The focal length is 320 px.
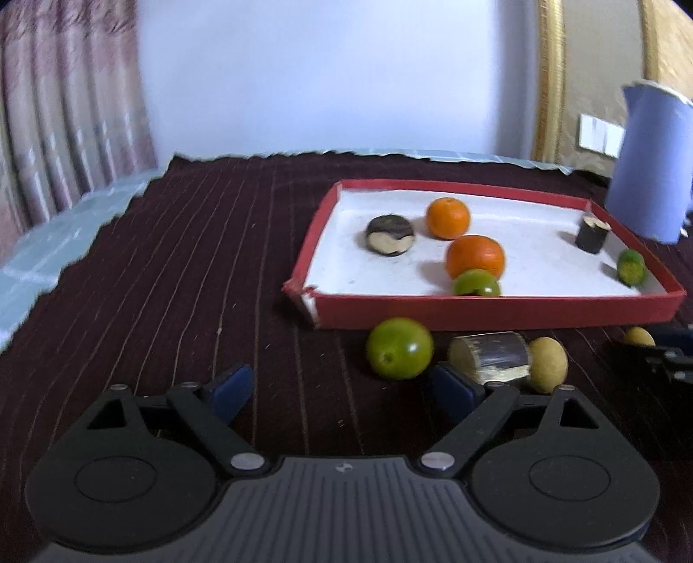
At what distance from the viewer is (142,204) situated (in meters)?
0.420

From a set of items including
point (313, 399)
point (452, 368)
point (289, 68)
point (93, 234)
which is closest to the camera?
point (452, 368)

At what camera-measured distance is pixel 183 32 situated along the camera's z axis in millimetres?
687

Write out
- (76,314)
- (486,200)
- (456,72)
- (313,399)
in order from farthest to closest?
(456,72) > (486,200) > (76,314) > (313,399)

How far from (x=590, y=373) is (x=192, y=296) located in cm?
28.2

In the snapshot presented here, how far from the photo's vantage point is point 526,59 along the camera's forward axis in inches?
23.23

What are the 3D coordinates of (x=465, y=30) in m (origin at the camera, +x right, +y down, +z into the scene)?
(0.316, -0.668, 0.597)

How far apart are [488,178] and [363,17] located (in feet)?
1.963

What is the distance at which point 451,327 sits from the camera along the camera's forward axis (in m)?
0.184

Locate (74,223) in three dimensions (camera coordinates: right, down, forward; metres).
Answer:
(-0.477, -0.114, 0.420)

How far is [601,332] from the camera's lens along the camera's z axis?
178 mm

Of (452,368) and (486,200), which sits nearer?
(452,368)

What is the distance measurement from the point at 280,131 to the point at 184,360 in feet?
2.815

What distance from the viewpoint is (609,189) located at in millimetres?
367

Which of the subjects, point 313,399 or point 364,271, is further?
point 364,271

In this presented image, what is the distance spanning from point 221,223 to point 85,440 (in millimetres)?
312

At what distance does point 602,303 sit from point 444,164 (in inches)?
15.75

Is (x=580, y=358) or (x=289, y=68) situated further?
(x=289, y=68)

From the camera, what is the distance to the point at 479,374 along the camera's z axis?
5.41 inches

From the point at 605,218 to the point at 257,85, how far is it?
90.8 centimetres

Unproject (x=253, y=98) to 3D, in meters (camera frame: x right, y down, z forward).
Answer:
(-0.266, -0.556, 0.814)

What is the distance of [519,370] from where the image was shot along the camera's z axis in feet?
0.446

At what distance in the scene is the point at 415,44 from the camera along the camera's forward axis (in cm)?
65.4
